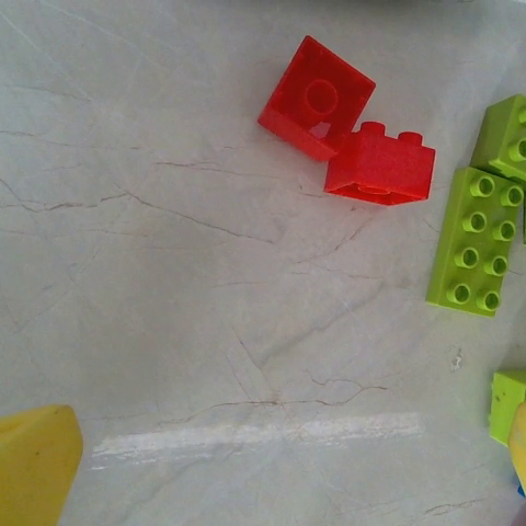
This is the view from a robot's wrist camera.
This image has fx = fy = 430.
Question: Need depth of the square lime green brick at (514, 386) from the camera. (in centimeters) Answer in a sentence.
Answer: Along the camera's viewing axis, the square lime green brick at (514, 386) is 19.1 cm out.

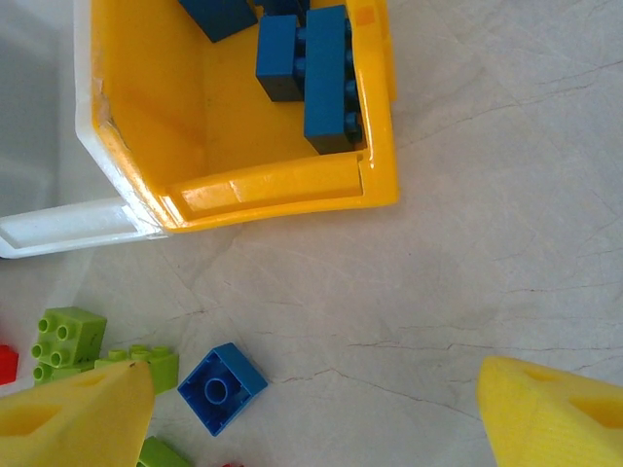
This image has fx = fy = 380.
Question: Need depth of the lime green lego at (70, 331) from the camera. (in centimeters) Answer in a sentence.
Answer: Along the camera's viewing axis, the lime green lego at (70, 331) is 22.4 cm out.

